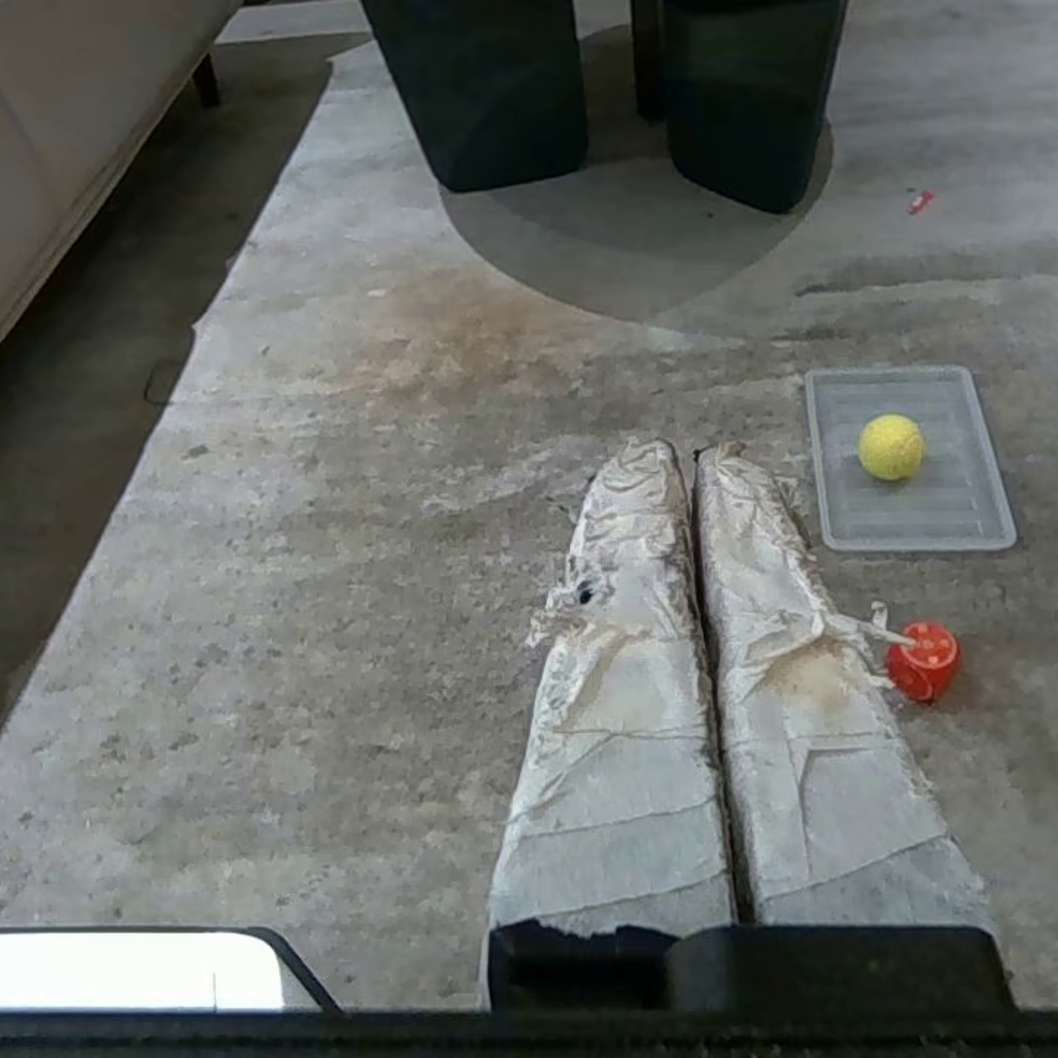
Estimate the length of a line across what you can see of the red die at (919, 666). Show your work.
True size ≈ 6.5 cm
Opposite edges: (899, 692), (947, 630)
Apparent size = √((947 − 899)² + (692 − 630)²) = 78 px
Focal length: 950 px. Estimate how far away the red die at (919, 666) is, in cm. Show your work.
Distance = focal length × true size / apparent size = 950 × 6.5 / 78 = 79.2 cm
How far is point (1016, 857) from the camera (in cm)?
71.8
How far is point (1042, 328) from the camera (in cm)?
112.4
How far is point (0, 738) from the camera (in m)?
0.875
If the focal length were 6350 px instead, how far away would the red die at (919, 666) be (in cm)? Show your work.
Distance = focal length × true size / apparent size = 6350 × 6.5 / 78 = 529.2 cm
